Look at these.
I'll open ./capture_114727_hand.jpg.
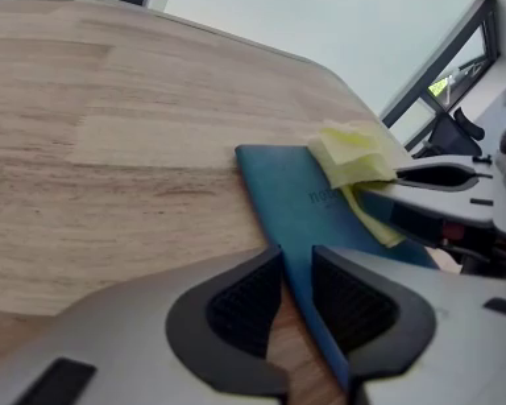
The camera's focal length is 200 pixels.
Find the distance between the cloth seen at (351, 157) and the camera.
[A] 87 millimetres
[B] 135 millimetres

[B] 135 millimetres

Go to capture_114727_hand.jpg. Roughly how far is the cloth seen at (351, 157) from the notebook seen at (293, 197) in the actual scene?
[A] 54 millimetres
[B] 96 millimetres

[A] 54 millimetres

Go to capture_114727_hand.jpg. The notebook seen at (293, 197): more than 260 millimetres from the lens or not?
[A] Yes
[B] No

[B] No

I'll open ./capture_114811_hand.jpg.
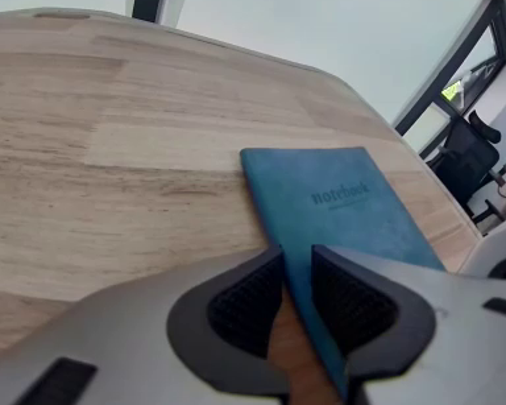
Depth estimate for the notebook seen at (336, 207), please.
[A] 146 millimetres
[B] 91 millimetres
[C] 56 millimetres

[A] 146 millimetres

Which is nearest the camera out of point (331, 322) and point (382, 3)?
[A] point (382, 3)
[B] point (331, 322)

[B] point (331, 322)

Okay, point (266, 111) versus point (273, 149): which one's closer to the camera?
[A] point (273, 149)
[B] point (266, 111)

[A] point (273, 149)

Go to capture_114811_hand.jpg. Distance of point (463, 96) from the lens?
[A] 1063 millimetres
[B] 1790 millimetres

[A] 1063 millimetres

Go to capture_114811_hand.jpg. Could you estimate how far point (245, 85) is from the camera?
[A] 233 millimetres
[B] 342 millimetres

[A] 233 millimetres

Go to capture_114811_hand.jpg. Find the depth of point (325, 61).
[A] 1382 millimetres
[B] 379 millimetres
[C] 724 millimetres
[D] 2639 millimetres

[C] 724 millimetres

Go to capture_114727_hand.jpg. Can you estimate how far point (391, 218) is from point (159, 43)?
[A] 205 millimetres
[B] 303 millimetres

[B] 303 millimetres

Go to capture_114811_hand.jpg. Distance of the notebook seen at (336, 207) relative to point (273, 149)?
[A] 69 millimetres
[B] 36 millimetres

[A] 69 millimetres

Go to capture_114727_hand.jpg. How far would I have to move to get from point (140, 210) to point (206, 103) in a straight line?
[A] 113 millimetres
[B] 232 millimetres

[A] 113 millimetres

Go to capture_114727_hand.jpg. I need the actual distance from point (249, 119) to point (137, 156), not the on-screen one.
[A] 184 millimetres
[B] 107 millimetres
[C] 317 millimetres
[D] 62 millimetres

[B] 107 millimetres

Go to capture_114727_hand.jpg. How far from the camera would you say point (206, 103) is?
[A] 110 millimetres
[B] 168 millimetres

[B] 168 millimetres

